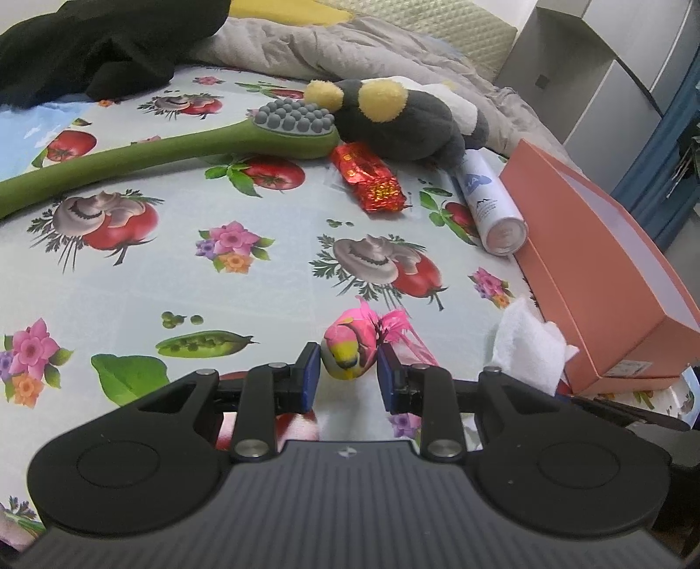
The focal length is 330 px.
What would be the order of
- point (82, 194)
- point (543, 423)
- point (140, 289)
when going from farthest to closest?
point (82, 194)
point (140, 289)
point (543, 423)

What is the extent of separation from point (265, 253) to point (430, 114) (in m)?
0.249

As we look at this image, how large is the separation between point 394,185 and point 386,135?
0.244 ft

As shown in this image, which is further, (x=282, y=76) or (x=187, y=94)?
(x=282, y=76)

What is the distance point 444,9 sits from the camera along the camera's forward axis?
1361 mm

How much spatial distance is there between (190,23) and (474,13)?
1.787 m

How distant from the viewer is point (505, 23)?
139.2 cm

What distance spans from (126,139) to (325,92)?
0.817 feet

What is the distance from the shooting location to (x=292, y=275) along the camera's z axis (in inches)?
9.38

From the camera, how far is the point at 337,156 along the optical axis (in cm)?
35.3

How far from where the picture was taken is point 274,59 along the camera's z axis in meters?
0.545

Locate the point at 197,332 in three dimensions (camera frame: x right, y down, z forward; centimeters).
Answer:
(-9.0, 3.5, 17.9)

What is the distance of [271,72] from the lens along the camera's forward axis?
560mm

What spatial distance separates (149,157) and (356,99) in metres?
0.259

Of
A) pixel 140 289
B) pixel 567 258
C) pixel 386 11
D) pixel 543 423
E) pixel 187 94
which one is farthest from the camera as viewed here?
pixel 386 11

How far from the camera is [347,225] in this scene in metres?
0.303

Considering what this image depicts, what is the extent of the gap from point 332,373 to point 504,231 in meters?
0.292

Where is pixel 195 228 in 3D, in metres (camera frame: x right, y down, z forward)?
(-0.120, -0.036, 0.236)

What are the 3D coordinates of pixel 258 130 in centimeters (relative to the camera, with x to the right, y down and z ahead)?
(-9.5, -15.3, 31.4)

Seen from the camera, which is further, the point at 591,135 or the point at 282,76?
the point at 591,135

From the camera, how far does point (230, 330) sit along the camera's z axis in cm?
18.9

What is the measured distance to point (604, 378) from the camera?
0.736 ft

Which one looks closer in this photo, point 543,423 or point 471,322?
point 543,423
